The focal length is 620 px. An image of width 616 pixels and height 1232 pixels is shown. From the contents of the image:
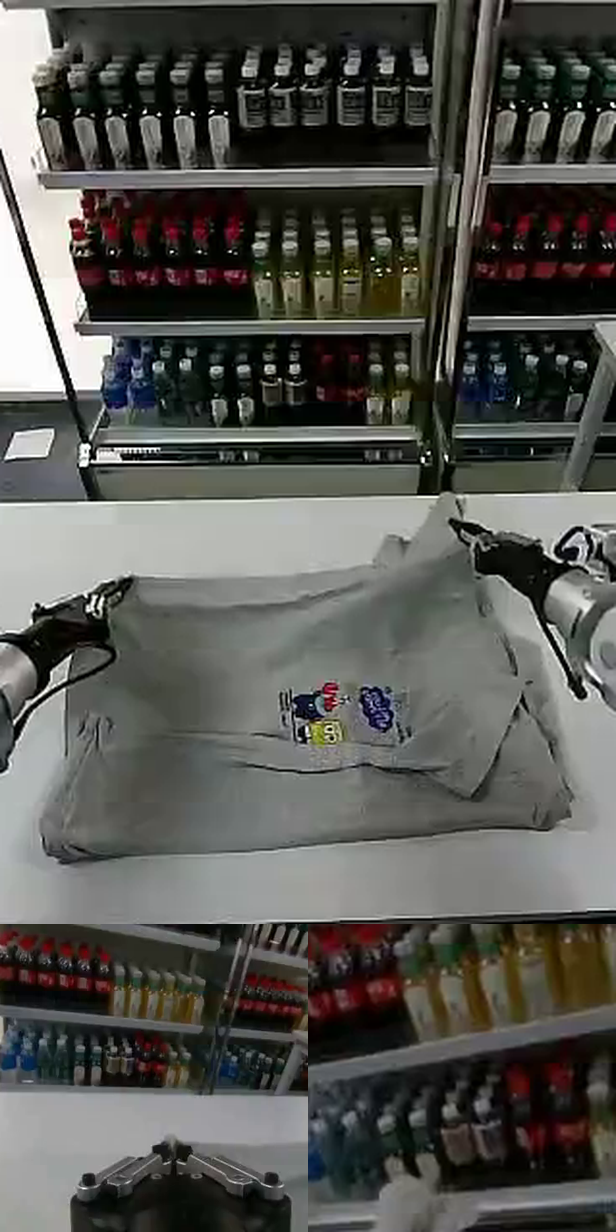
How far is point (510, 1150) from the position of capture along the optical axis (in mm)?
1258

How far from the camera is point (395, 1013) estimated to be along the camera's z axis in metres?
1.247

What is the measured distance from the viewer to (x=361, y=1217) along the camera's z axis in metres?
1.329

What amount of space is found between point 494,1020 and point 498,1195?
349 millimetres

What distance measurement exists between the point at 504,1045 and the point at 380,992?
0.260m

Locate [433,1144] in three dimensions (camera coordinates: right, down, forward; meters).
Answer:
(-0.063, 0.140, 1.293)

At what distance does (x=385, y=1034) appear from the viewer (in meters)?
1.266

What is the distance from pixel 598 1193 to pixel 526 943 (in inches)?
18.70

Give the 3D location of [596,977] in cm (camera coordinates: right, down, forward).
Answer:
(22.3, -16.6, 111.6)

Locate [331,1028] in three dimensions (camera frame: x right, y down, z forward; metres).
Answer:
(-0.271, -0.101, 1.283)

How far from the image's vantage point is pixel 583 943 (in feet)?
3.599

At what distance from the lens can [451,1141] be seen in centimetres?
125.8

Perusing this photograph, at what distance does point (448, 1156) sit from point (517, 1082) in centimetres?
20.8

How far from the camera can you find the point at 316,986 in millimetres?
1242

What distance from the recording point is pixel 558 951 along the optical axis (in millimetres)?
1132

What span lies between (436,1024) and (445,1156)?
0.279 meters

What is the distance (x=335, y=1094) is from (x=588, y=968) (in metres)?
0.699

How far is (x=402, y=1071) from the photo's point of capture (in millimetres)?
1482
